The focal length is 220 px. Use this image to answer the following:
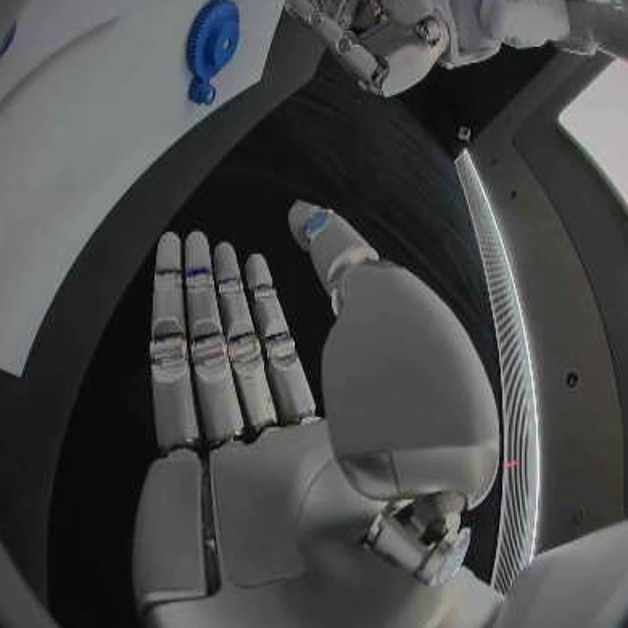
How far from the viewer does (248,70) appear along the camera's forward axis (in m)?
0.205

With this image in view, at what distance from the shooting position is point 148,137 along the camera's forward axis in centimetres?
12.0

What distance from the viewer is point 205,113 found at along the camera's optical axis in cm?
18.0

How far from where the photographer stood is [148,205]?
0.175 metres

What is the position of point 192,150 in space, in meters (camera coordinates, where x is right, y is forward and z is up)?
(-0.149, 0.206, 0.155)

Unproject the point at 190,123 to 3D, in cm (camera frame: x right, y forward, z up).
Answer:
(-12.8, 16.5, 15.4)

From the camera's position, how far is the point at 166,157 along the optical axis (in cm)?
16.6

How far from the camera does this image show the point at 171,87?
111 millimetres

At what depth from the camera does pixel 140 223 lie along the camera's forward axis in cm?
17.3

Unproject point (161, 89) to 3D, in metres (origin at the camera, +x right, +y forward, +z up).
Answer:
(-0.118, 0.103, 0.133)

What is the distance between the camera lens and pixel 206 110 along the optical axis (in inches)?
7.04

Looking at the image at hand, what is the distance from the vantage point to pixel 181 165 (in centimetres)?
20.0
